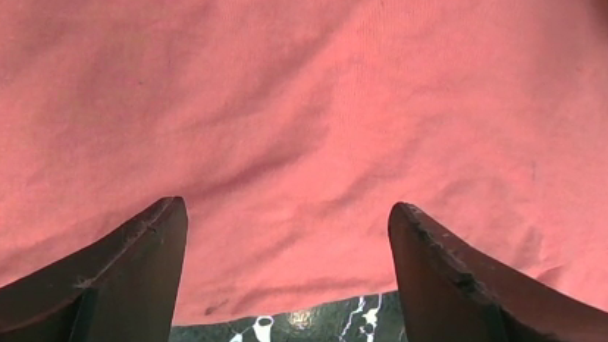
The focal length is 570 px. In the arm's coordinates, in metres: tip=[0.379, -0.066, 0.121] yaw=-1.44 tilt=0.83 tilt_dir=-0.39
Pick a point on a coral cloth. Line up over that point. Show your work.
Coral cloth: at (303, 8)
Going straight down, the gripper lands at: (170, 148)
Error right in the picture ≈ 0.061 m
Error up in the picture ≈ 0.060 m
Picture right, in the arm's axes = (cos(yaw), sin(yaw)) = (cos(-1.44), sin(-1.44)) = (0.130, -0.991)
Picture up, in the arm's axes = (-sin(yaw), cos(yaw)) = (0.991, 0.130)
Move = error right × picture right + error up × picture up = 0.061 × (0.130, -0.991) + 0.060 × (0.991, 0.130) = (0.067, -0.053) m
New position = tip + move = (0.379, -0.066) + (0.067, -0.053) = (0.446, -0.119) m
Length of the move = √(0.067² + (-0.053)²) = 0.085 m
Already lined up (within 0.02 m)? 0.085 ≥ 0.02, so no
